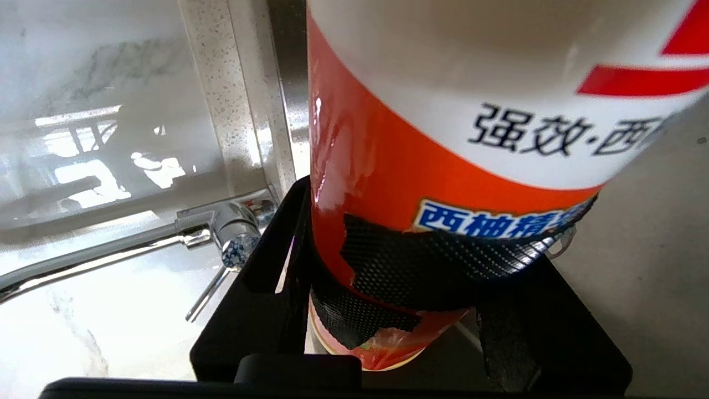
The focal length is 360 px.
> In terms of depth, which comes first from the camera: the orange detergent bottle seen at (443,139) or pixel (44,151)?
orange detergent bottle seen at (443,139)
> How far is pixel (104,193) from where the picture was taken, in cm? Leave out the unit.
39.5
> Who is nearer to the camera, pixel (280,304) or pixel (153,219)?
pixel (280,304)
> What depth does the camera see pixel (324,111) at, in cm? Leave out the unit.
6.6
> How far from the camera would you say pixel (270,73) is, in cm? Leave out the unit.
33.7
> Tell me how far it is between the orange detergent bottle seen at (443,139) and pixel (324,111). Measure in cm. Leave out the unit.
2.3
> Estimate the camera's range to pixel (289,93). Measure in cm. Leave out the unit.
34.3
